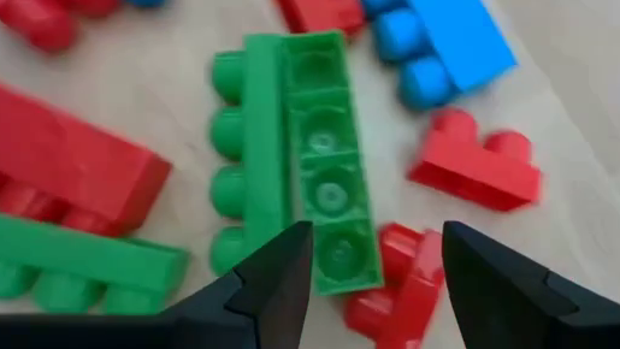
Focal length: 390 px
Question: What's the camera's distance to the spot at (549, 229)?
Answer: 21.9 cm

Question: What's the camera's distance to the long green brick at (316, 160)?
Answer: 18.8 cm

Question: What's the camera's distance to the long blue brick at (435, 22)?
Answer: 20.6 cm

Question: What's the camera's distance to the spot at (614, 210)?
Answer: 22.0 cm

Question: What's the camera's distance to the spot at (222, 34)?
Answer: 23.9 cm

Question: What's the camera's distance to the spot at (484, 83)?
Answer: 21.4 cm

